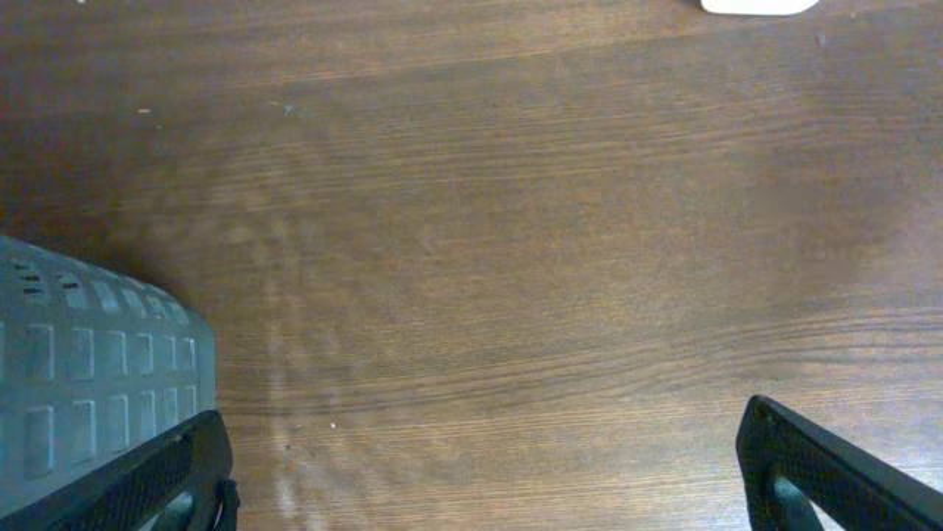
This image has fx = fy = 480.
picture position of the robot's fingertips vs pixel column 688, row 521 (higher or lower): Higher.
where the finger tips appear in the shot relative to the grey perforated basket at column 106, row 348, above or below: Below.
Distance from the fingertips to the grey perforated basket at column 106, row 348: 23.5 cm.
